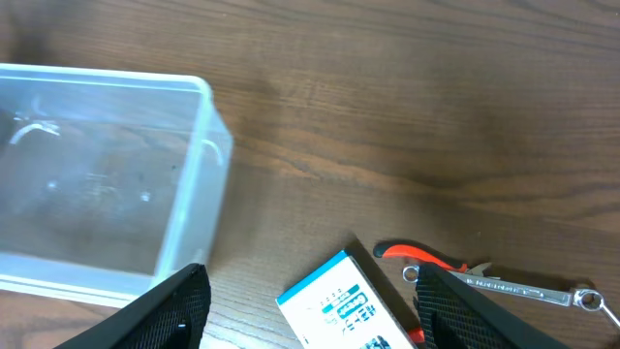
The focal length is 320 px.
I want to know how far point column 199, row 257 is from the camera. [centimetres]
30.4 centimetres
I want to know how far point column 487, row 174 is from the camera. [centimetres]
31.1 centimetres
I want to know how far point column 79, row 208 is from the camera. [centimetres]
34.6 centimetres
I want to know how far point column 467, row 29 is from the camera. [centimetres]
36.5 centimetres
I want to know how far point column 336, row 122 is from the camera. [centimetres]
34.6 centimetres
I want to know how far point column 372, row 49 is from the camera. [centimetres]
37.0 centimetres
